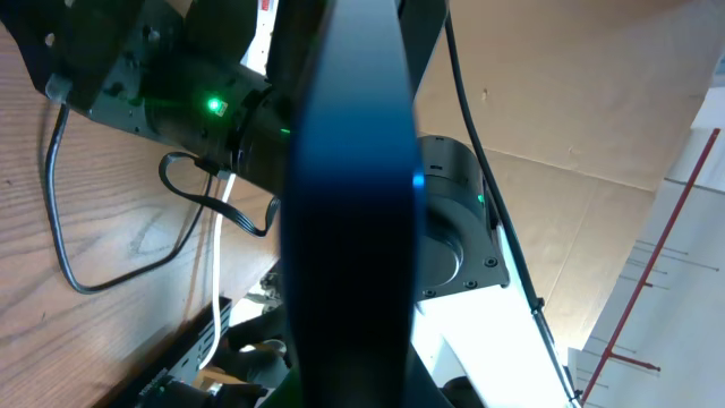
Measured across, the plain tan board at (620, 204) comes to 0.119 metres.
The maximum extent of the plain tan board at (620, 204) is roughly 0.399 metres.
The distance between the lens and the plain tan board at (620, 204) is 0.791 metres.
